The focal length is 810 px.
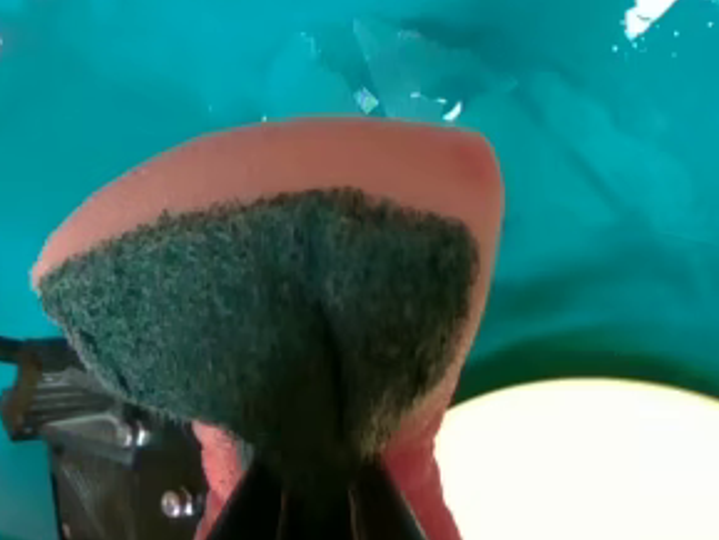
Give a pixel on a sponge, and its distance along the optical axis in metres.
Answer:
(269, 314), 0.087 metres

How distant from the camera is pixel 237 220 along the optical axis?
3.44 inches

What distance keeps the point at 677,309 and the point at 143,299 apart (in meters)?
0.208

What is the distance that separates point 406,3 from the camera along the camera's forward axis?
0.250 metres

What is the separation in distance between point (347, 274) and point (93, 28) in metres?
0.231

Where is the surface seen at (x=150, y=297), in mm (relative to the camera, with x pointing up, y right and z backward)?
(-3, -24, -91)

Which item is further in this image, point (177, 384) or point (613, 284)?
point (613, 284)

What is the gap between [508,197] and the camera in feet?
0.854

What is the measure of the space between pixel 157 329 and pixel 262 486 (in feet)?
0.070

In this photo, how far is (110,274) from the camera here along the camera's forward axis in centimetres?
9.2

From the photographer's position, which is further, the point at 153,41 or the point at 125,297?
the point at 153,41

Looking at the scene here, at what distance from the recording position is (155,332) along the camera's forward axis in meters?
0.091

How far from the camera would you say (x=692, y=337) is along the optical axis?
10.24 inches

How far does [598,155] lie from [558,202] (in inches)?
0.75

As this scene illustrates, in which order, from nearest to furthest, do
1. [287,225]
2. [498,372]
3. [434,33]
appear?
[287,225] → [434,33] → [498,372]

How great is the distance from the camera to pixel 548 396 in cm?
25.2

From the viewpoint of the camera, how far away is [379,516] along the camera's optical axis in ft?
0.251

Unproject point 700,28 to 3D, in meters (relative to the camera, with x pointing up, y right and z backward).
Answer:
(0.070, 0.098, -0.232)
